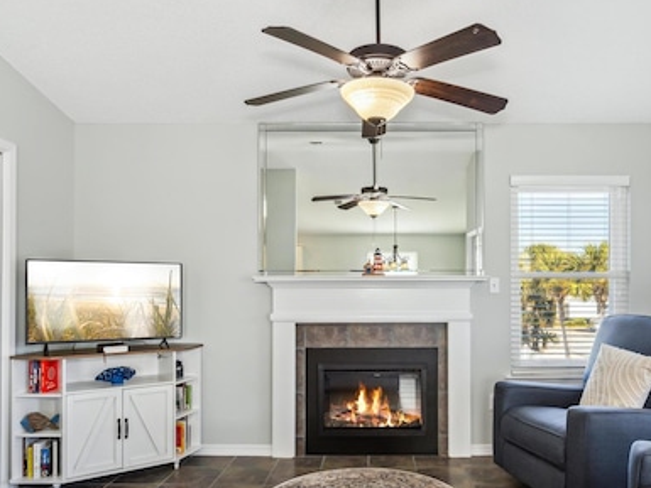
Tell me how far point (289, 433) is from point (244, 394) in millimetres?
462

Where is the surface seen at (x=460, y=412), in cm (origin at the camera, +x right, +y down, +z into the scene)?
(100, 125, 361)

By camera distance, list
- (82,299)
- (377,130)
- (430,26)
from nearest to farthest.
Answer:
(377,130)
(430,26)
(82,299)

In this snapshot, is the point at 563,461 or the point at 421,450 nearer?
the point at 563,461

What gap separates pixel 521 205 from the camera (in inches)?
152

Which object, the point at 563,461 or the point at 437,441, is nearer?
the point at 563,461

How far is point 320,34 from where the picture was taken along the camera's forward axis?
2982mm

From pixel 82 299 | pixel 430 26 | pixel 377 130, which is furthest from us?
pixel 82 299

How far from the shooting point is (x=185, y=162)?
4083 millimetres

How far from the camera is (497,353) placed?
374cm

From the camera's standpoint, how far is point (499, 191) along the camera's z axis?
3.83 m

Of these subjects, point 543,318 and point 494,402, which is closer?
point 494,402

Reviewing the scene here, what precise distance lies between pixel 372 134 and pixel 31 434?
278cm

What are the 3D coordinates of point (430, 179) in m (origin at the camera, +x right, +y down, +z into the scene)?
(0.80, -0.48, 3.85)

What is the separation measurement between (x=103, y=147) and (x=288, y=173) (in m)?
1.41

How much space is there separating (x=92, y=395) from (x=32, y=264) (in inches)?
35.7

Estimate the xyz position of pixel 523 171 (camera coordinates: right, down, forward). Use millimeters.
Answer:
(1518, -549, 3827)

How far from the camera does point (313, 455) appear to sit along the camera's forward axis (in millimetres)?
3717

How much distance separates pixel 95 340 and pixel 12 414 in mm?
630

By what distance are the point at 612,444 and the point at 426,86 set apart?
1.98m

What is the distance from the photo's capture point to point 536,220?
3.84 metres

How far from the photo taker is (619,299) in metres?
3.73

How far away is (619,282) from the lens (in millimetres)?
3743
